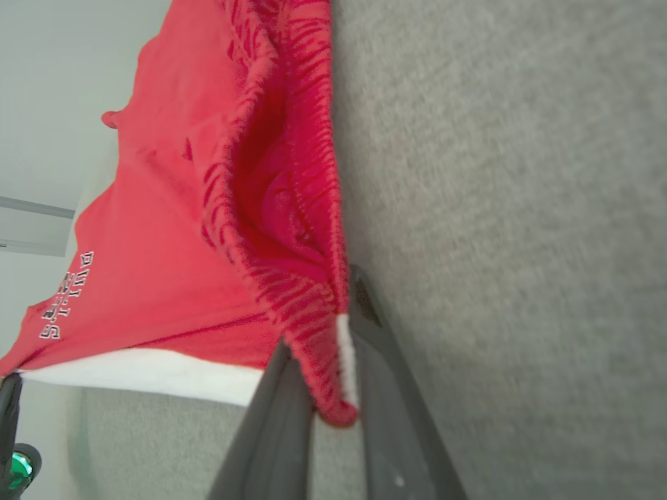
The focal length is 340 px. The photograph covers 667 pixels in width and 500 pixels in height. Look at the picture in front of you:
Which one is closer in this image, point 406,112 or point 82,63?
point 406,112

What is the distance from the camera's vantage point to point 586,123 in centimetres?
6.2

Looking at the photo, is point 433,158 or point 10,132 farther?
point 10,132

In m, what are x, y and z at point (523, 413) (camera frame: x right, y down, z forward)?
(0.036, 0.031, 0.065)

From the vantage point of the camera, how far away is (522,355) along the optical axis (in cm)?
6.6

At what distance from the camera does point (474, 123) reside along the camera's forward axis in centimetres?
7.6

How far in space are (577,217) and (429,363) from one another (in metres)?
0.04

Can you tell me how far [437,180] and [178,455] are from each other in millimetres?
155

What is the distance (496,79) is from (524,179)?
0.077ft

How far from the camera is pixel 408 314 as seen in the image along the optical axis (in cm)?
8.3

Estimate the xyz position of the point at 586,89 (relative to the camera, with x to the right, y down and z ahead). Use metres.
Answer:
(0.046, -0.029, 0.062)

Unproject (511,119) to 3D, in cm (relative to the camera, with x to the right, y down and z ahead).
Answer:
(3.7, -2.7, 7.1)

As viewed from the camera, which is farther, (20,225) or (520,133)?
(20,225)

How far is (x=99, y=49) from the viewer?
0.60 metres

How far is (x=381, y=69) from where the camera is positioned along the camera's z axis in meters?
0.10

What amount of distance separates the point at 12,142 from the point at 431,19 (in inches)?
41.55

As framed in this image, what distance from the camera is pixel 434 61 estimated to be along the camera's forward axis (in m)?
0.08

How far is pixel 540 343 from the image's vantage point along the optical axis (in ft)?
0.21

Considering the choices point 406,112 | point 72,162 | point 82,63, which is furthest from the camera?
point 72,162

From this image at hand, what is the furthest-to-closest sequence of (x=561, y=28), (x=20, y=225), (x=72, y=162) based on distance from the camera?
(x=20, y=225)
(x=72, y=162)
(x=561, y=28)

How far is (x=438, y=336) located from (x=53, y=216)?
1.39 meters

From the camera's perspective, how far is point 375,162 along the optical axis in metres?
0.09

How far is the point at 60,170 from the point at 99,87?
1.181 ft
